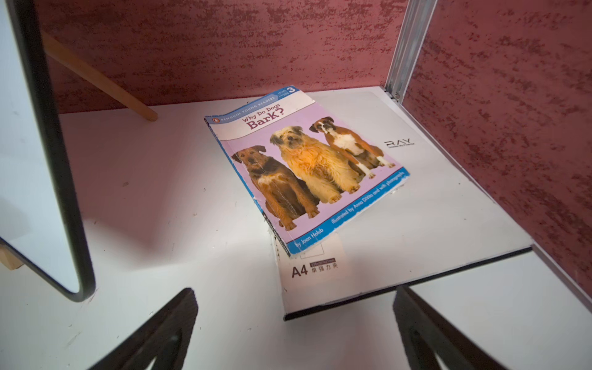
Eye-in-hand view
Give me the side offset to the colourful illustrated picture book, measured from the fingertips.
=> right by 2.1 cm
Determine if the end effector, advanced 8 cm along its pointing direction, would still be short of the colourful illustrated picture book. (Y/N)
=> Y
